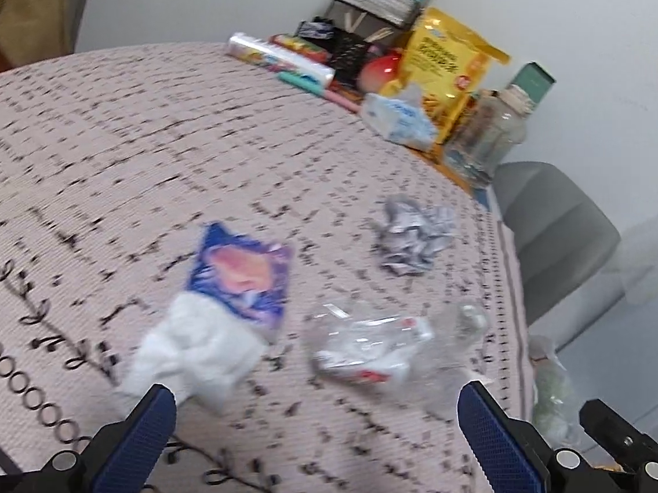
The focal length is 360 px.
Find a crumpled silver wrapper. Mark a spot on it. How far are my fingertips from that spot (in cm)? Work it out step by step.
Where the fingertips would meet: at (314, 380), depth ≈ 13.1 cm
Crumpled silver wrapper: at (407, 235), depth ≈ 27.9 cm
Ahead = object depth − fingertip depth = 27.9 − 13.1 = 14.8 cm
Right of the fingertips ≈ 7.5 cm
Down from the fingertips ≈ -7.7 cm
Distance = √(ahead² + right² + down²) = √(14.8² + 7.5² + (-7.7)²) = 18.3 cm
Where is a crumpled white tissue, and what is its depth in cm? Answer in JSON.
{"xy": [192, 355], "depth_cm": 13.6}
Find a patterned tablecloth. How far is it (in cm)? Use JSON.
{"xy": [24, 192], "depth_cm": 17.2}
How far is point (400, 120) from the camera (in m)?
0.534
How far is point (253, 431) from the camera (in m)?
0.158
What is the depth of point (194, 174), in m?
0.265
